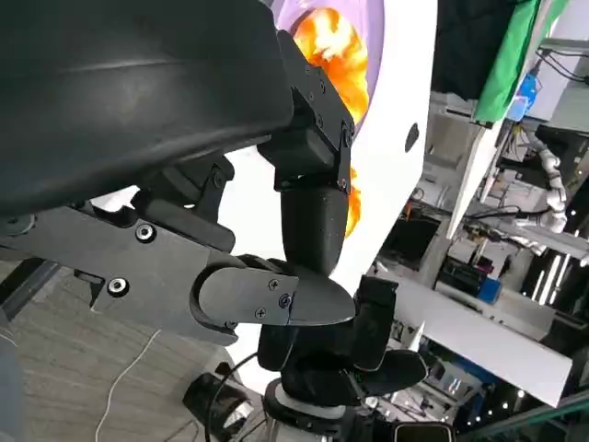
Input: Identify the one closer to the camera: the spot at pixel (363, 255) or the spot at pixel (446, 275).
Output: spot at pixel (363, 255)
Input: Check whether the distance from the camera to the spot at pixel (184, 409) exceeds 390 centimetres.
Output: no
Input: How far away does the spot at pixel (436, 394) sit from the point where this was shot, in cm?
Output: 407
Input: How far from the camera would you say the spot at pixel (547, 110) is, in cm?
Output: 166
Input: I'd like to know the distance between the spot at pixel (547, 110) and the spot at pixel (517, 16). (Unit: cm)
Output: 116
